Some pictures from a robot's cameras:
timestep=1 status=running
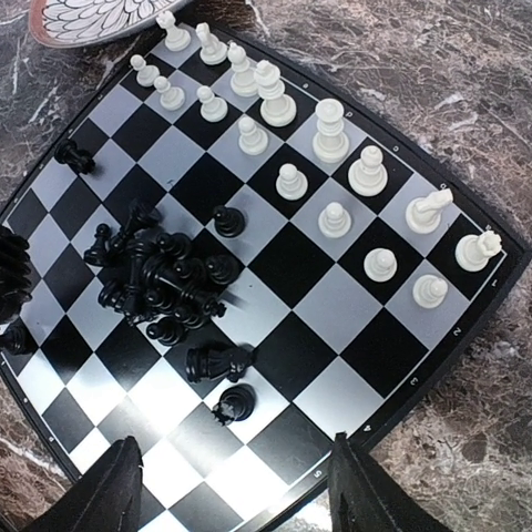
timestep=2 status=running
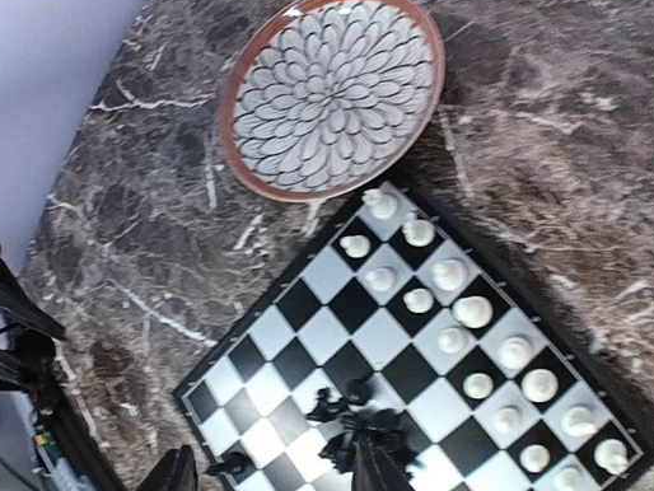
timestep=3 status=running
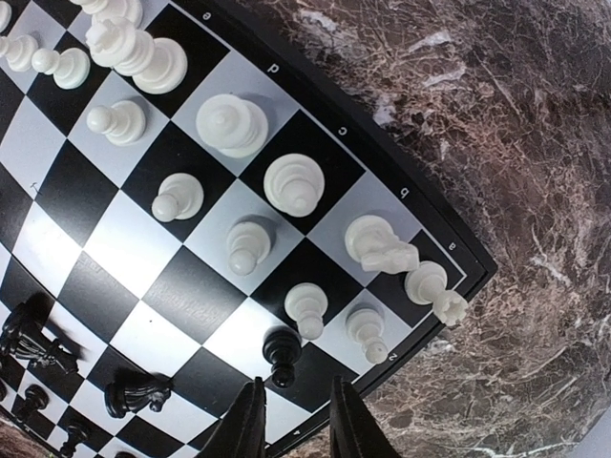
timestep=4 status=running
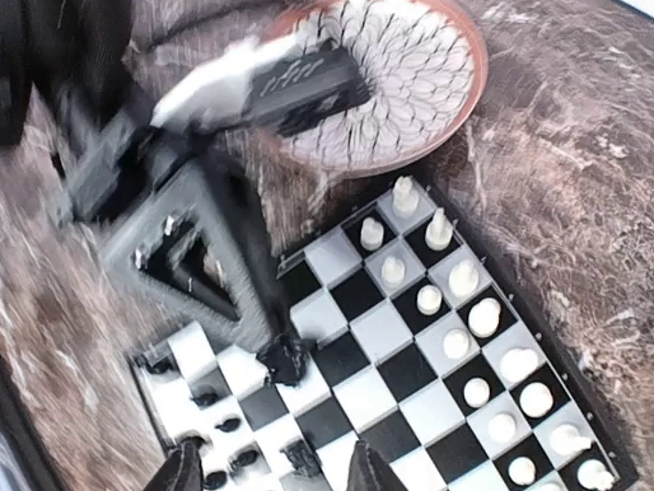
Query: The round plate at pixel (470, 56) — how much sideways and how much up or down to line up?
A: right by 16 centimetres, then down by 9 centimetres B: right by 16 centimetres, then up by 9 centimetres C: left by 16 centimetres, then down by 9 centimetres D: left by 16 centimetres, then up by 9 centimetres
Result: B
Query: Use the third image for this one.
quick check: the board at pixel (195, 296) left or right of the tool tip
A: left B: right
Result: A
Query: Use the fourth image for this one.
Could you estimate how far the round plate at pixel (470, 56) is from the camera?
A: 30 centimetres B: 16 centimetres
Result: A
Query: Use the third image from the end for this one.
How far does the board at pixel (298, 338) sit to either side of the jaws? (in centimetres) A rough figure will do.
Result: Right by 2 centimetres
